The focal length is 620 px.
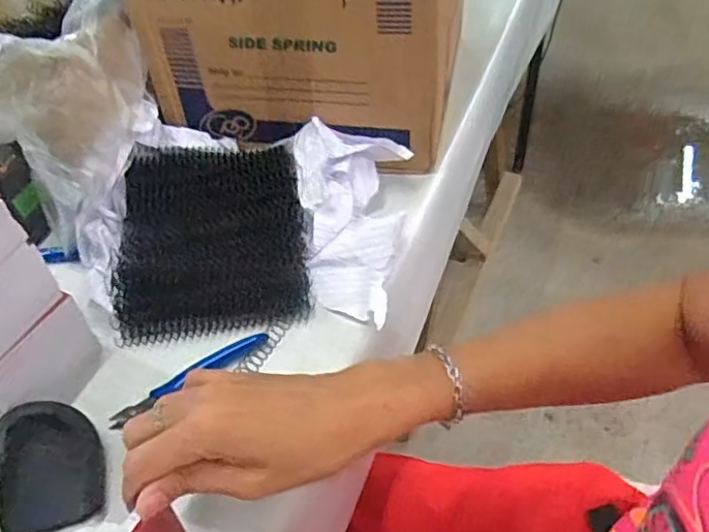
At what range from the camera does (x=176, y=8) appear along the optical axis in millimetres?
528

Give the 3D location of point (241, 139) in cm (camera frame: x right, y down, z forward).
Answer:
(-11.4, -12.7, 62.3)

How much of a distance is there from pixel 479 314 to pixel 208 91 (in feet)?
3.062

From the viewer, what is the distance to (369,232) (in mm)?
532

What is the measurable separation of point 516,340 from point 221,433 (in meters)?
0.172

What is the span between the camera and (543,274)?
1466mm

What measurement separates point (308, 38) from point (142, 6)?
0.147 meters

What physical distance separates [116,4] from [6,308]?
286mm

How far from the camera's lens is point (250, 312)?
1.630 feet

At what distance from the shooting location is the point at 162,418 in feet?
1.069

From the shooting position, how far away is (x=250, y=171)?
1.937 ft

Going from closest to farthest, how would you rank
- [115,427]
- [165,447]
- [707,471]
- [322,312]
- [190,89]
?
[707,471] < [165,447] < [115,427] < [322,312] < [190,89]

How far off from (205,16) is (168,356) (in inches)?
11.38

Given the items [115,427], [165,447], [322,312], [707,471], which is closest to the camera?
[707,471]

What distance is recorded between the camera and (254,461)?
12.38 inches

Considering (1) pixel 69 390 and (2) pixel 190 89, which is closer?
(1) pixel 69 390

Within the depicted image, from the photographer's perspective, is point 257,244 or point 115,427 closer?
point 115,427

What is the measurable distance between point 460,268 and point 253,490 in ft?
3.373

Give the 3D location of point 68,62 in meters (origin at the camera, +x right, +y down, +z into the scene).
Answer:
(-0.224, -0.160, 0.486)

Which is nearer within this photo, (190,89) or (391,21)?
(391,21)

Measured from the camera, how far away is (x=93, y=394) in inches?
18.36

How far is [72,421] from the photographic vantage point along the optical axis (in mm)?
428

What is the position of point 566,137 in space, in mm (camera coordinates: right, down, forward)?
(667, -402, 1919)
